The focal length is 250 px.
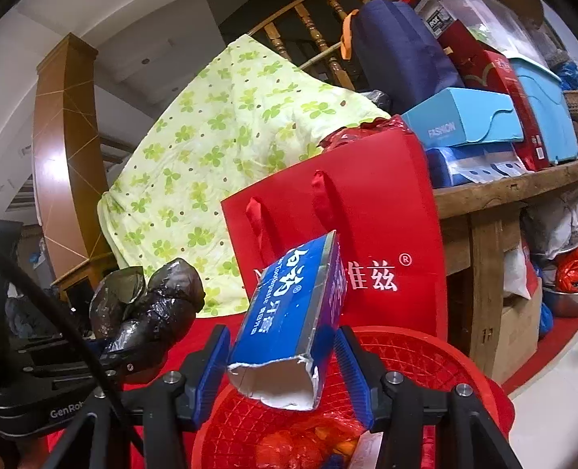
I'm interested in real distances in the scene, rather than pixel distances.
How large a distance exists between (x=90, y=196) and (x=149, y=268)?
0.616m

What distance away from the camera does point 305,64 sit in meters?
1.118

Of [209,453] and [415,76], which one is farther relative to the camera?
[415,76]

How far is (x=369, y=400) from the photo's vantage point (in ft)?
0.201

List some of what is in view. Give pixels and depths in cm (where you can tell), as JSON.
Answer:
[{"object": "toothpaste box", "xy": [296, 310]}, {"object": "red basket", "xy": [417, 350], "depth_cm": 19.6}]

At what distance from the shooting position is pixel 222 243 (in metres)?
1.090

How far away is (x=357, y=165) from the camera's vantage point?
0.806 ft

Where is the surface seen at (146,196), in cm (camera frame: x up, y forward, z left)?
(21.3, 112.2, 73.1)

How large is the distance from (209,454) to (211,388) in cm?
13.8

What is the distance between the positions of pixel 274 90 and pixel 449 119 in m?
0.701

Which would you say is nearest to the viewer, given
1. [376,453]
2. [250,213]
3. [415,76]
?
[376,453]

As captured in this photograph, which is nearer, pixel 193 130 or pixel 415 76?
pixel 415 76

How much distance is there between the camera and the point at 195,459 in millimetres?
119

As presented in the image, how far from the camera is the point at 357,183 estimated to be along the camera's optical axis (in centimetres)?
25.2

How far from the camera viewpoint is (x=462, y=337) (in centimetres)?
40.9

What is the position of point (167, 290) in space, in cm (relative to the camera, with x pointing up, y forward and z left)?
(-4.1, 17.2, 9.4)

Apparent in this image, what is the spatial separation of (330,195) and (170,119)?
48.68 inches

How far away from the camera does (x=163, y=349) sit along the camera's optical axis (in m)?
0.154
